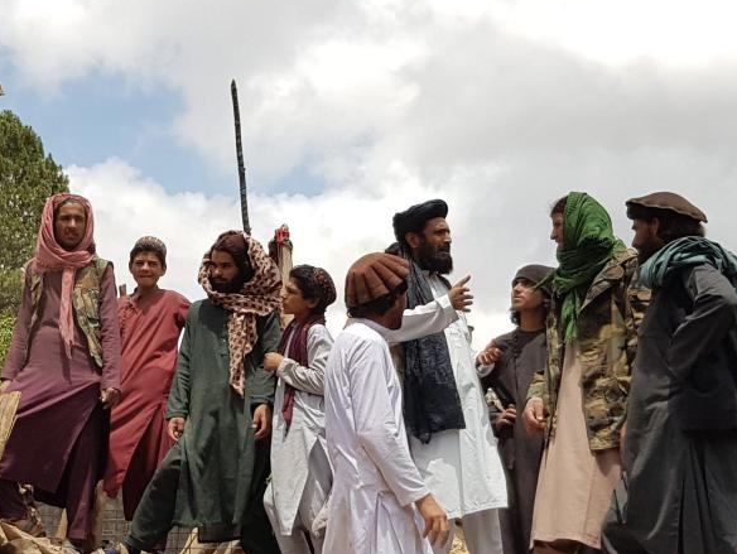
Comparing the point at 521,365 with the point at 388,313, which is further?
the point at 521,365

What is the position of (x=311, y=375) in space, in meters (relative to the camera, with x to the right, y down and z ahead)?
(-0.26, 0.45, 6.14)

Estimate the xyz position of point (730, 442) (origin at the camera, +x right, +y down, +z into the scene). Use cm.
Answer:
(140, 64, 514)

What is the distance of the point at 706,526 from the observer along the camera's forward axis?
5.03 m

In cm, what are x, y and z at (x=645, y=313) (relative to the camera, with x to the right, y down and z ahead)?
(112, 15, 540)

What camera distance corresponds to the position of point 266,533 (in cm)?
646

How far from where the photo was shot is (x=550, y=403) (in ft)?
19.2

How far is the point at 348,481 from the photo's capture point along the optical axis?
487cm

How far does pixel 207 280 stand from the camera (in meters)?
6.73

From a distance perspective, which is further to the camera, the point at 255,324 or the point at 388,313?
the point at 255,324

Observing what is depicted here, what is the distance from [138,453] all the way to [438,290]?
2160 millimetres

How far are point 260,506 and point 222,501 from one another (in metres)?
0.18

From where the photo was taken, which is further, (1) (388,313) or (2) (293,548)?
(2) (293,548)

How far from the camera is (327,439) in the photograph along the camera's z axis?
16.6ft

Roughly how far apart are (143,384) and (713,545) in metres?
3.33

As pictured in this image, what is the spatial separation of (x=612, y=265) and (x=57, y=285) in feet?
9.66

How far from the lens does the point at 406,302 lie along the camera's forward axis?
5.68 m

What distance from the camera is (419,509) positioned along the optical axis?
4796mm

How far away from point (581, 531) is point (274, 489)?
1.46m

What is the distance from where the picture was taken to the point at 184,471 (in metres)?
6.47

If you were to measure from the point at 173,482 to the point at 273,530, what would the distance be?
0.56 meters
